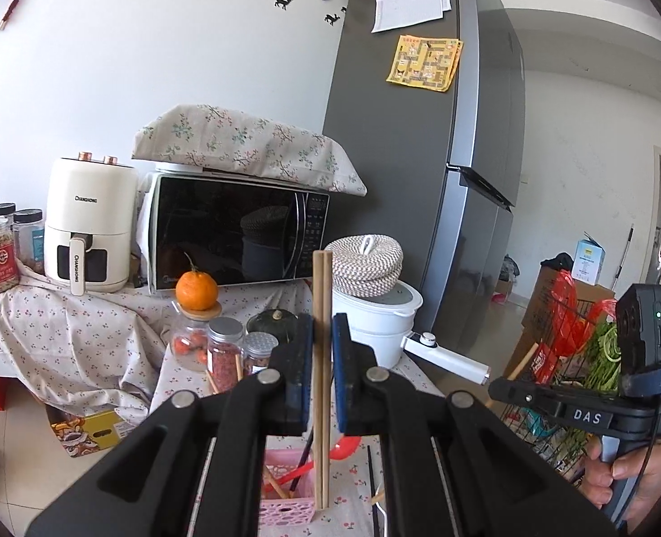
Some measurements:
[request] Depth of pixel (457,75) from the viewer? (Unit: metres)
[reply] It's roughly 0.576 m from the lens.
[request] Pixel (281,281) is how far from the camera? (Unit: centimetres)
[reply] The depth is 78.7 cm.
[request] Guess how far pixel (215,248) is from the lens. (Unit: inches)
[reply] Its depth is about 22.6 in.
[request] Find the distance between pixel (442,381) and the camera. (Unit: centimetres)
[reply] About 105.5 cm.
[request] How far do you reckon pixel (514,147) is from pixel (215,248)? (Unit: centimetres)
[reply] Looks like 121.2 cm.
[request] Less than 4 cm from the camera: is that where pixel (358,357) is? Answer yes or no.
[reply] no
